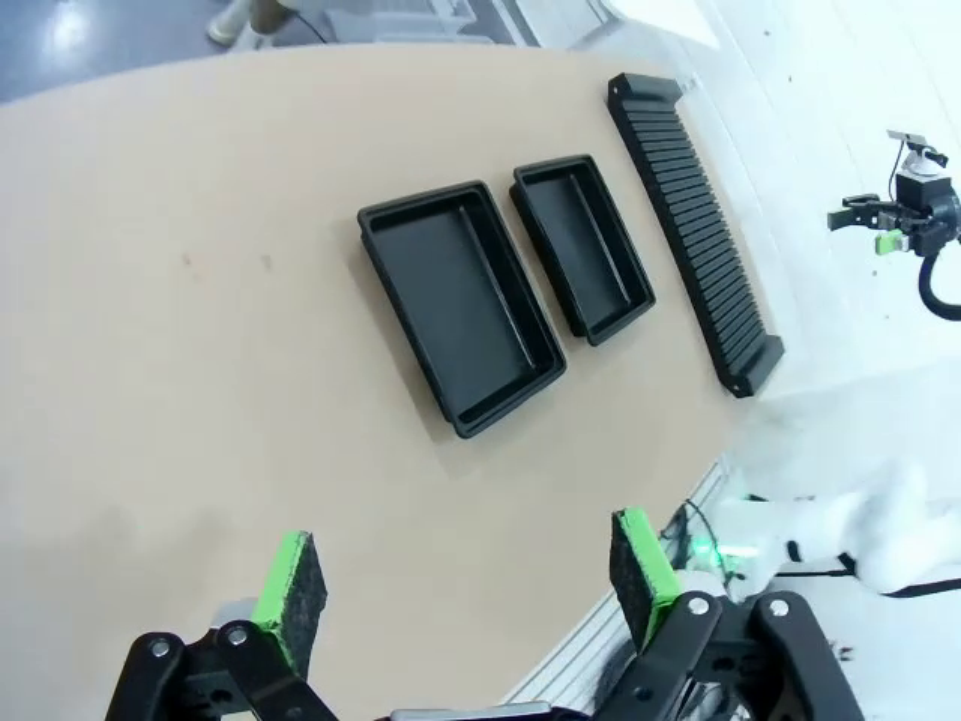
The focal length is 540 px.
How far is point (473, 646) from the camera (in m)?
0.404
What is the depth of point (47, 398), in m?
0.253
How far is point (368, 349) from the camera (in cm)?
39.9
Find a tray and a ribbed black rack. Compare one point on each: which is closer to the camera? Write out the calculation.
Tray: at (439, 247), depth: about 45.4 cm
Ribbed black rack: at (745, 353), depth: about 73.4 cm
Depths: 45.4 < 73.4
Closer: tray
